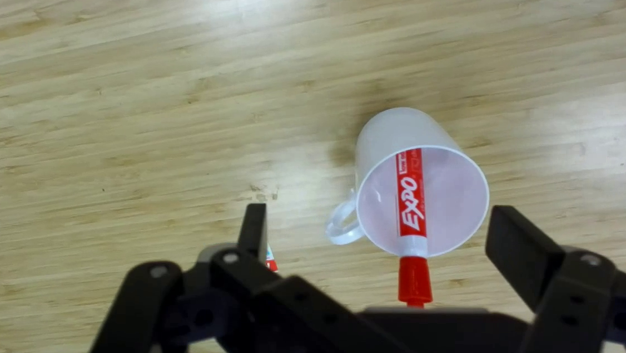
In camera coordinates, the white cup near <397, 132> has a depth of 24.5 cm.
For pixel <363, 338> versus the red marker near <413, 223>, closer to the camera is pixel <363, 338>.
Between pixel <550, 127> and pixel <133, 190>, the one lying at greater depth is pixel <133, 190>.
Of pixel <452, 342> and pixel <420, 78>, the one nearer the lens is pixel <452, 342>.
